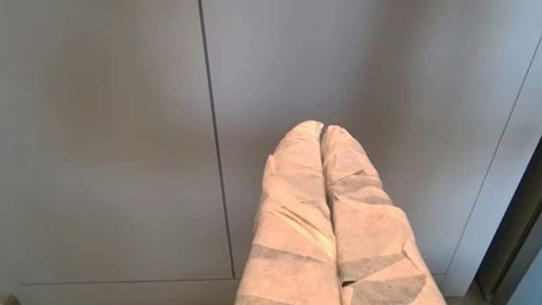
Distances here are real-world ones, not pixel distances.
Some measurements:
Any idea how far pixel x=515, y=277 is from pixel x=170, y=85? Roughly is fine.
My estimate is 775 mm.

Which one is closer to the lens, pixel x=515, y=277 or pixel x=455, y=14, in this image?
Going with pixel x=455, y=14.

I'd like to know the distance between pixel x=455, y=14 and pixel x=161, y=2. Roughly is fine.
roughly 386 mm

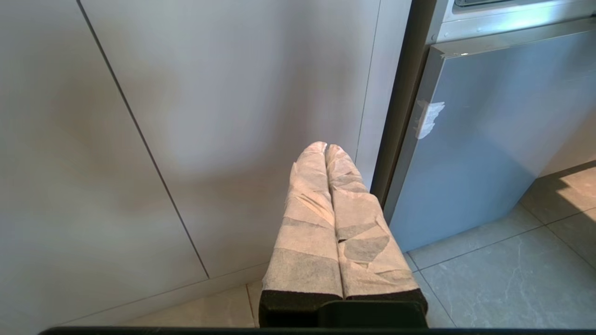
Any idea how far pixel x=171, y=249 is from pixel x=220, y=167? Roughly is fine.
My estimate is 318 mm.

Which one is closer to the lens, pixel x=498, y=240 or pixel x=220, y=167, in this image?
Going with pixel x=220, y=167.

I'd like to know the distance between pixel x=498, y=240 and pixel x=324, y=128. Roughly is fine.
roughly 962 mm

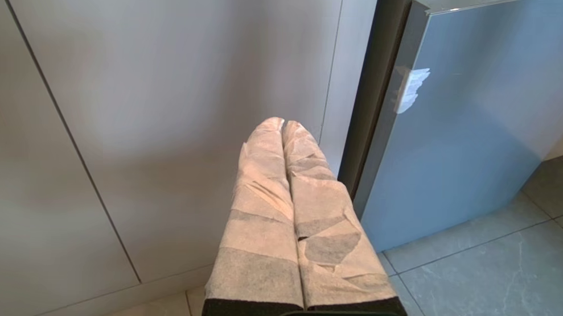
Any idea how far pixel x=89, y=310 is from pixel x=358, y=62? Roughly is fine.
My estimate is 930 mm.

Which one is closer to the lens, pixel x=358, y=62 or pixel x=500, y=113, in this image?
Going with pixel x=358, y=62.

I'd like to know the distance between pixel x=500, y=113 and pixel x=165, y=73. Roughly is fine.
roughly 727 mm

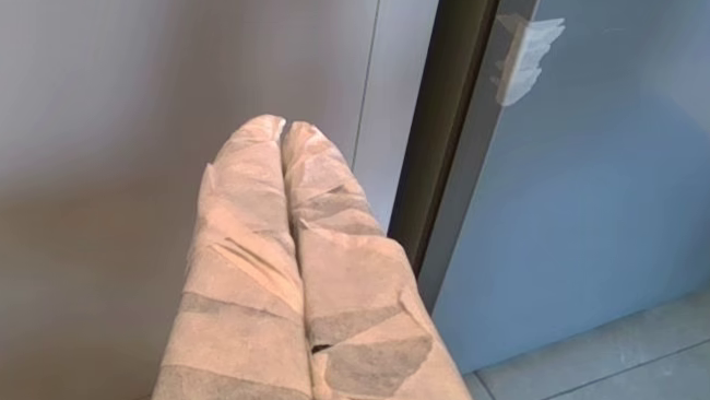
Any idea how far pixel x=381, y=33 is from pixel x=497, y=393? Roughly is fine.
My estimate is 713 mm.

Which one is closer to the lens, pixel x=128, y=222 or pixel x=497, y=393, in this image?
Going with pixel x=128, y=222.

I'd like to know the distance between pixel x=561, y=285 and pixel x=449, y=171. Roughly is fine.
roughly 342 mm

